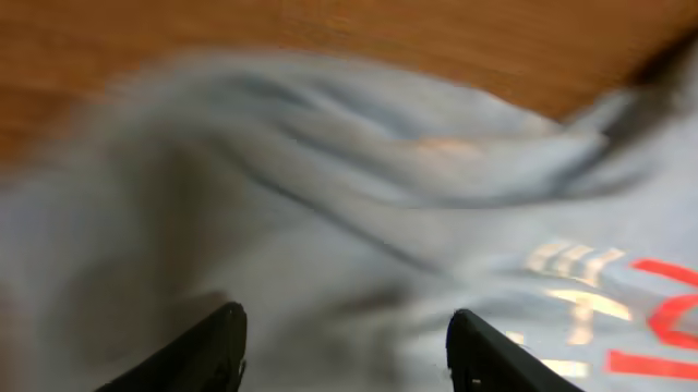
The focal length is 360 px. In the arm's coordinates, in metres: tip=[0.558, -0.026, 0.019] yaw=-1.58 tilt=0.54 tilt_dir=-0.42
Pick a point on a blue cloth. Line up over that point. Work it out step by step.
Blue cloth: pixel (360, 218)
Spot straight below the gripper: (330, 299)
Error right in the image ≈ 0.010 m
Error up in the image ≈ 0.028 m
Image right, in the arm's axes = (cos(yaw), sin(yaw)) = (cos(-1.58), sin(-1.58)) = (-0.009, -1.000)
Image up, in the arm's axes = (-sin(yaw), cos(yaw)) = (1.000, -0.009)
Move = error right × image right + error up × image up = 0.010 × (-0.009, -1.000) + 0.028 × (1.000, -0.009) = (0.028, -0.010) m
New position = tip + move = (0.558, -0.026) + (0.028, -0.010) = (0.586, -0.036) m
Length of the move = √(0.028² + (-0.010)²) = 0.030 m
Lined up before moving (within 0.02 m)? 0.030 ≥ 0.02, so no
